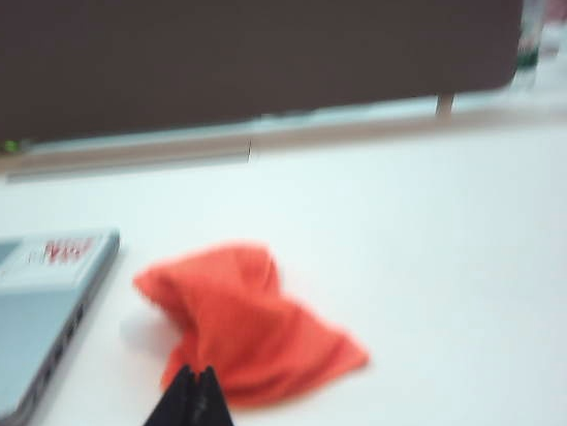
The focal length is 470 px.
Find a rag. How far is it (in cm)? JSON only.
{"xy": [247, 330], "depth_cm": 29.1}
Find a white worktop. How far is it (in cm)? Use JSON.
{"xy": [443, 256], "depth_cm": 39.9}
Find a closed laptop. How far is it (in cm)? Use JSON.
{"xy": [0, 330], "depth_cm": 35.0}
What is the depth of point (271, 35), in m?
0.72
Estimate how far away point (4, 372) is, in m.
0.31
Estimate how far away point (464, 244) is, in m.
0.41
